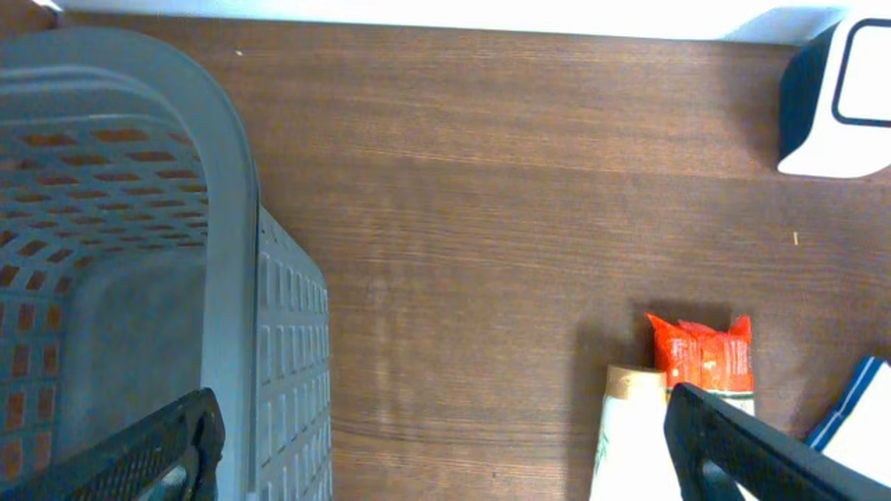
Query: From the fingertips, how far forward (along the gripper axis) is the grey plastic basket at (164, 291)? Answer in inches. Just the number.
Result: 11.8
Query: Do we move right or left to line up with the grey plastic basket?
Result: left
Query: Going 20 in along the direction the fingers point: short of the red-topped packet still? Answer yes or no.
Result: no
